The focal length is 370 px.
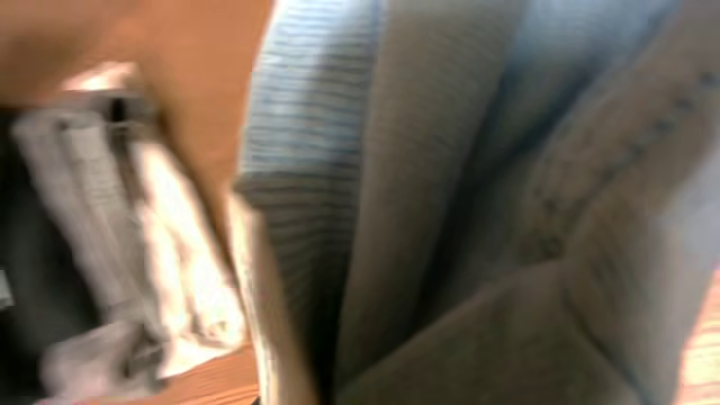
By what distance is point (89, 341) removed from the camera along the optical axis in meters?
0.288

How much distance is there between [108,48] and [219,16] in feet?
0.458

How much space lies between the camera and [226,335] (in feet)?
1.122

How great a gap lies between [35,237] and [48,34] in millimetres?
197

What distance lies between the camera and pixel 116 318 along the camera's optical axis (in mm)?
281

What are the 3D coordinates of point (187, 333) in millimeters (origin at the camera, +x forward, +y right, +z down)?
(322, -155, 116)

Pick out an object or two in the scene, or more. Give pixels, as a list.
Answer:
- blue ribbed fabric (473, 192)

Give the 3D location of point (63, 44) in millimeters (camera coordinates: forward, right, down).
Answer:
(343, -283, -151)

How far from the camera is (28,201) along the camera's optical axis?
9.95 inches

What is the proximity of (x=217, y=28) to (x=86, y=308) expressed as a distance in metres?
0.245

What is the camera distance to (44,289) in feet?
0.833

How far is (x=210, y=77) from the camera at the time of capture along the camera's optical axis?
12.59 inches

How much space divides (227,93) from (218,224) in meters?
0.120

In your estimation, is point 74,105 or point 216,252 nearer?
point 74,105

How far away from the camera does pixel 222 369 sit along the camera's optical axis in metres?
0.378

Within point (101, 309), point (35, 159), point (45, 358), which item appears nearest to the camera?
point (35, 159)

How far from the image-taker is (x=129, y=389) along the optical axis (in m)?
0.304

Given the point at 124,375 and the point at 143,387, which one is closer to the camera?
the point at 124,375
